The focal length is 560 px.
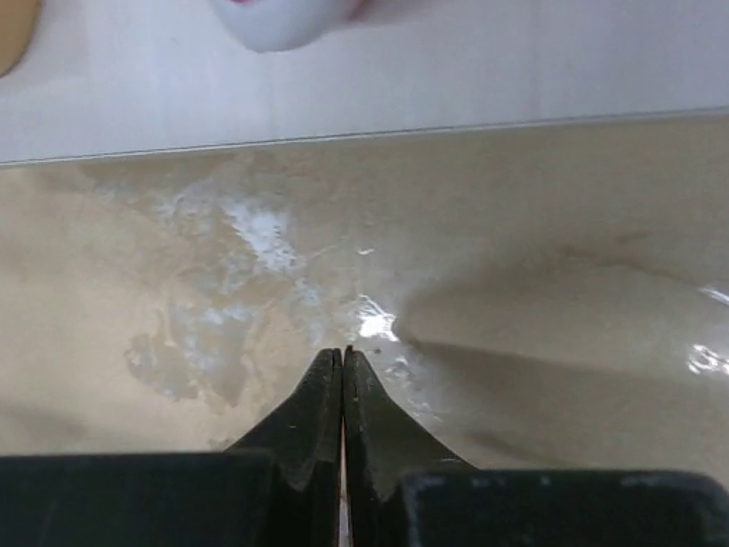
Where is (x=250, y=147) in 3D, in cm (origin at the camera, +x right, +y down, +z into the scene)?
(-2.1, -2.3, 10.3)

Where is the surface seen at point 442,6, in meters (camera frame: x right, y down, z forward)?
(0.011, -0.038, 0.082)

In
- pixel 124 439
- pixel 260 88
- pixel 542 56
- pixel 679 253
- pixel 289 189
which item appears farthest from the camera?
pixel 124 439

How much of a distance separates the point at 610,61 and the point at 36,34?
115 mm

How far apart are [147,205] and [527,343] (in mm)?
140

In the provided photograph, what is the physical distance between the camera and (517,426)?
15.5 centimetres

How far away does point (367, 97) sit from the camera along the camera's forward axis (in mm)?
89

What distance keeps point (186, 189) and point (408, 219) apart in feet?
0.270

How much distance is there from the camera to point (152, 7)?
10.5 cm

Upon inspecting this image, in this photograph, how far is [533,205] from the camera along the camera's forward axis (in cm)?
14.4

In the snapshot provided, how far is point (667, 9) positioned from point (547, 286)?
0.084 meters

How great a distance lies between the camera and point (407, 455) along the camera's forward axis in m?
0.079

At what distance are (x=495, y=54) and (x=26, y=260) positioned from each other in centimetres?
23.2

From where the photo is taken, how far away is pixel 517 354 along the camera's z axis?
152 mm

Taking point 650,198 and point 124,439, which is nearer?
point 650,198

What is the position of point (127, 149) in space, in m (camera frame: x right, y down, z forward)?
(-0.049, -0.025, 0.114)

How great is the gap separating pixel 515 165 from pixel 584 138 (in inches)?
0.68

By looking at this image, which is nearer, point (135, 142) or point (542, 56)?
point (542, 56)

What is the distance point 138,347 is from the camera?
0.712 ft

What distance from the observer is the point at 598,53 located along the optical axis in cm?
7.4

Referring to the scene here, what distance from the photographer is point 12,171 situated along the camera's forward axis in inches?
9.20

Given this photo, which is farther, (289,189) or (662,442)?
(289,189)

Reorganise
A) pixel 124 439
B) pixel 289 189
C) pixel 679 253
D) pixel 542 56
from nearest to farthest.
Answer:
pixel 542 56
pixel 679 253
pixel 289 189
pixel 124 439
